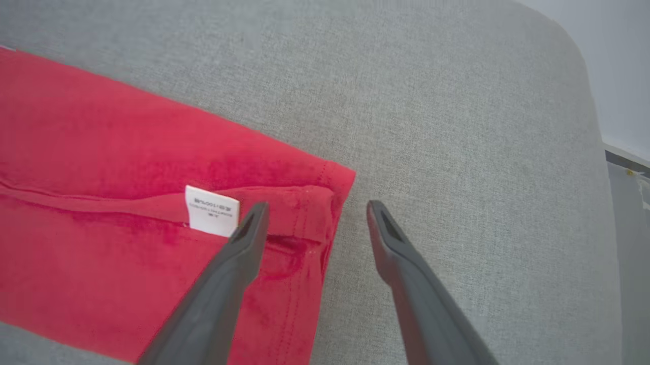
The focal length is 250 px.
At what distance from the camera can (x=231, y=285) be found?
0.070 meters

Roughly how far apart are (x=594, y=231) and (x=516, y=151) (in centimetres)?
10.1

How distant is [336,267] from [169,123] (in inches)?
5.45

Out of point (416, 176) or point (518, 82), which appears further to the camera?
point (518, 82)

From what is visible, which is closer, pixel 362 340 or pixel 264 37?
pixel 362 340

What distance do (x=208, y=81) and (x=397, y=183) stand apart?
14.7 cm

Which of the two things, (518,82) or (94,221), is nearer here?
(94,221)

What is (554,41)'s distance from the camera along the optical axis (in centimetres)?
27.5

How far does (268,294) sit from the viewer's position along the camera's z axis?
0.465 feet

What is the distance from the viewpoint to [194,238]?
5.62 inches

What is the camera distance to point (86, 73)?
15.3cm

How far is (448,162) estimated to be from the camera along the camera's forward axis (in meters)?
0.189

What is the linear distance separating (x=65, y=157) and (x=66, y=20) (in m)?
0.103

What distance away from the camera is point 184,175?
14.9cm

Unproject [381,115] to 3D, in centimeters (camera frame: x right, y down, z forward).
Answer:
(4.2, -6.4, 18.6)

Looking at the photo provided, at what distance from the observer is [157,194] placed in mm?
146

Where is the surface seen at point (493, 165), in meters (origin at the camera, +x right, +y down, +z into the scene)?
(0.135, -0.028, 0.198)
